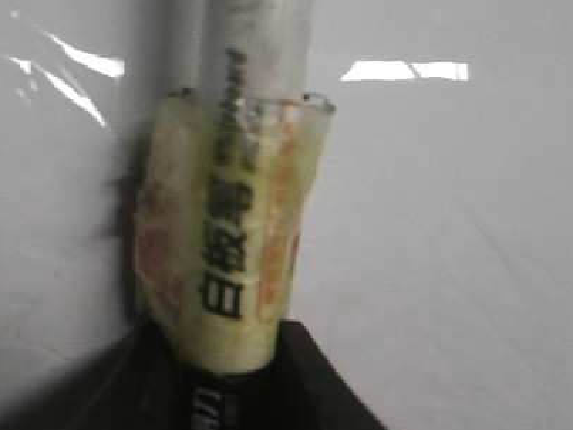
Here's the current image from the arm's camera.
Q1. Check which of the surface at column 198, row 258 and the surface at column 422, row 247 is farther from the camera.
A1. the surface at column 422, row 247

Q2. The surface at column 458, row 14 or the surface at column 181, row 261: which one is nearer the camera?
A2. the surface at column 181, row 261

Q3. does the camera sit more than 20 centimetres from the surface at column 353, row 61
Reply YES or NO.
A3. NO

